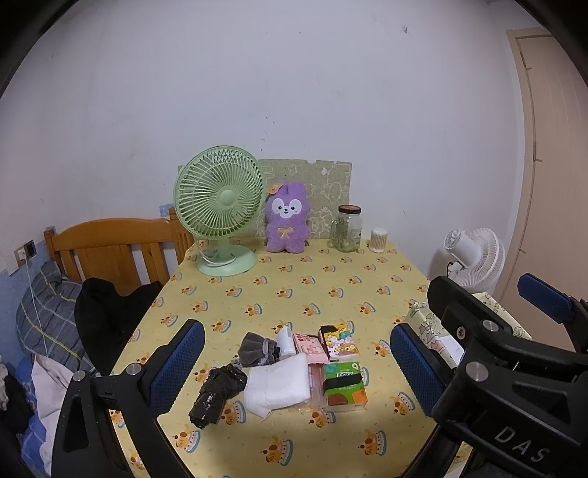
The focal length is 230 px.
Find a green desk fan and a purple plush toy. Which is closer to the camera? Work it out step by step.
Green desk fan: at (219, 191), depth ≈ 43.9 cm
Purple plush toy: at (286, 208), depth ≈ 67.9 cm
Compare the depths: 43.9 < 67.9
Closer to the camera: green desk fan
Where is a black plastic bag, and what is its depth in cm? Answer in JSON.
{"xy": [223, 384], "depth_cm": 25.8}
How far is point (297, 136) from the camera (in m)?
0.661
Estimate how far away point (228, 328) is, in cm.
39.8
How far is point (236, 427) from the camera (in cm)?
22.2
